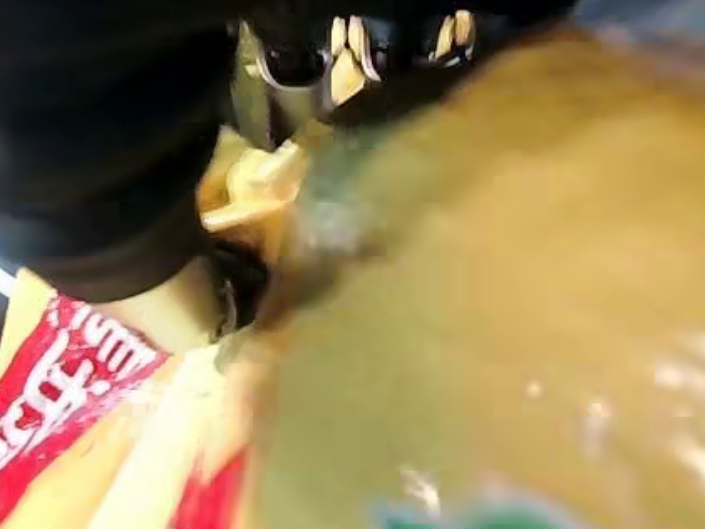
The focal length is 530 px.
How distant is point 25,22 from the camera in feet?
0.229

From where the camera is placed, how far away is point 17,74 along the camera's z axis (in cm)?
7.4

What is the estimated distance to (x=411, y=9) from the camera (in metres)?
0.129

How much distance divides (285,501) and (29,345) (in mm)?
104

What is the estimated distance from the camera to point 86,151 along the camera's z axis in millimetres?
88

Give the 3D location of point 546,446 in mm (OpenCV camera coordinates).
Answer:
(41, 39, 115)

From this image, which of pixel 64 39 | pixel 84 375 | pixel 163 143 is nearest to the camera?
pixel 64 39

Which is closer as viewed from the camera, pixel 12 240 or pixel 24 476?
pixel 12 240

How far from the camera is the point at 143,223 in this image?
0.358 feet

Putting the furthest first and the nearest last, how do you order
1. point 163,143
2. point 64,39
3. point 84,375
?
1. point 84,375
2. point 163,143
3. point 64,39

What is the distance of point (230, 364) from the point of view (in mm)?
137

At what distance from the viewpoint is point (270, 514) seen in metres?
0.114

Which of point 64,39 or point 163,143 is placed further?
point 163,143

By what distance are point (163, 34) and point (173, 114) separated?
1.6cm

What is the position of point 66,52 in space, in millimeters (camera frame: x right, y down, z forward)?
(-41, -30, 75)

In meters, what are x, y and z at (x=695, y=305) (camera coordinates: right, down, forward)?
(0.075, 0.010, 0.124)

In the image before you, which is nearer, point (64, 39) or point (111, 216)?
point (64, 39)

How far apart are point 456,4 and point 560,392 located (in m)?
0.092

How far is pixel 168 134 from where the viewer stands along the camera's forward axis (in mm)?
101

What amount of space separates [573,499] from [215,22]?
0.114 metres

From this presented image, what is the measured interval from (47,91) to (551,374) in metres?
0.113

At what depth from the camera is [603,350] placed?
12.2 centimetres

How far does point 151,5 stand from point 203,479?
0.328 ft
